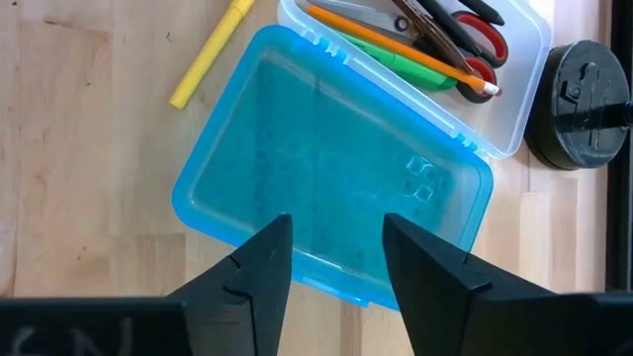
Estimate the distance between the fingertips and the lid at pixel x=315, y=149. (in centimetres) Return JSON.

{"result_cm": 13.6}

tool tip to the orange pencil at pixel x=341, y=24, distance please
(in centimetres) Return JSON.

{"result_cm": 17.7}

